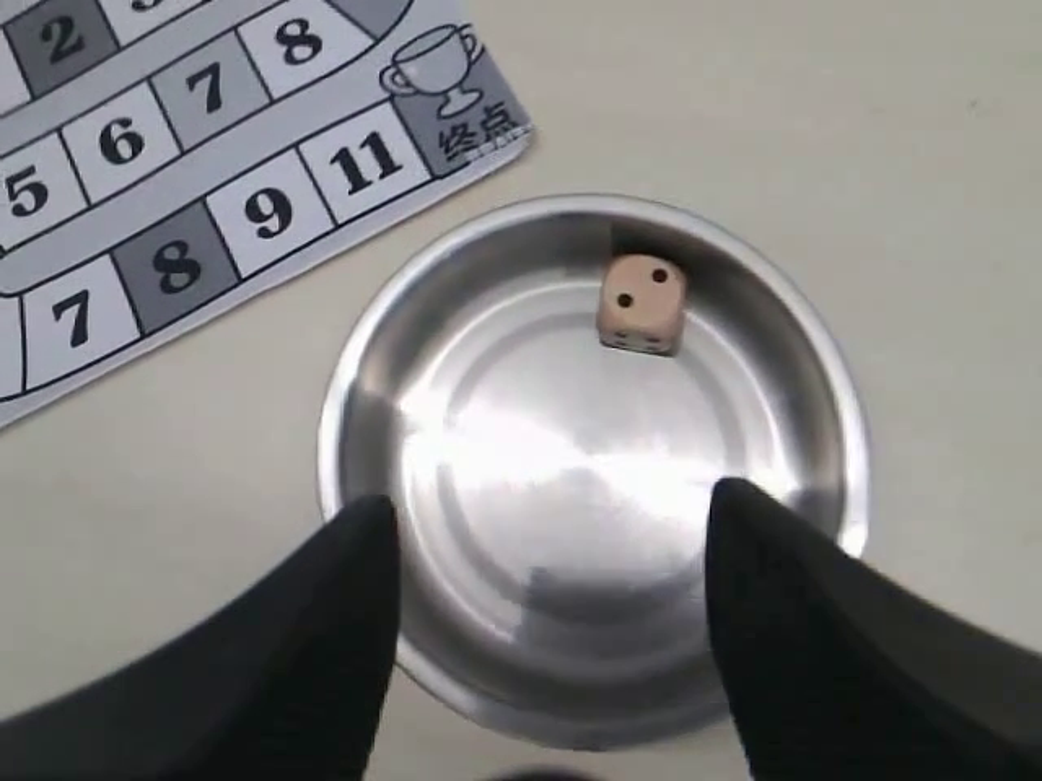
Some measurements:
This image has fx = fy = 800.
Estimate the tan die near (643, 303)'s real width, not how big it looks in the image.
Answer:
3.0cm.
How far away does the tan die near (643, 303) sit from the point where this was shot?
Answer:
28.3cm.
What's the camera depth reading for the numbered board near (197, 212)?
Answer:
34.9cm.
